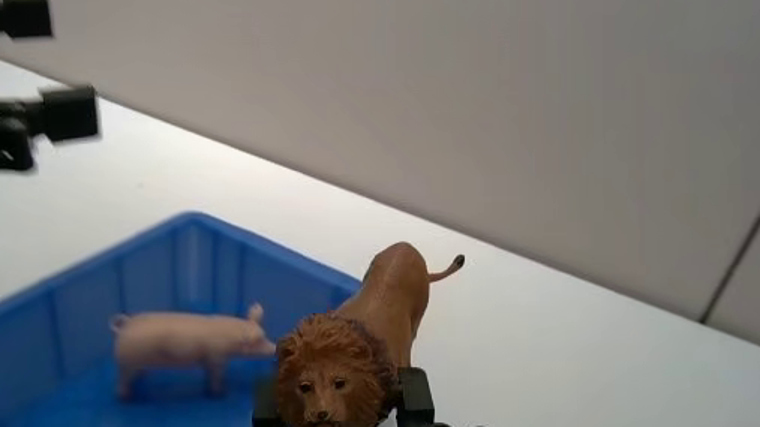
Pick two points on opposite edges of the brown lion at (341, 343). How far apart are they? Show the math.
Real size ~ 3.1 cm
Opposite edges: (298, 324), (400, 371)
Apparent size = sqrt((400 - 298)**2 + (371 - 324)**2) = 112 px
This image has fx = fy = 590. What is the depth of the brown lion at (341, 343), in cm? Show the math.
Distance from the camera = focal length * real size / apparent size = 590 * 3.1 / 112 = 16.3 cm
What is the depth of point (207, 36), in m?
0.634
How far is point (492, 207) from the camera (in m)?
0.543
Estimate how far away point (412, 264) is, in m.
0.197
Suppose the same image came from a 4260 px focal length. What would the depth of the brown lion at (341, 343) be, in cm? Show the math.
Distance from the camera = focal length * real size / apparent size = 4260 * 3.1 / 112 = 117.9 cm
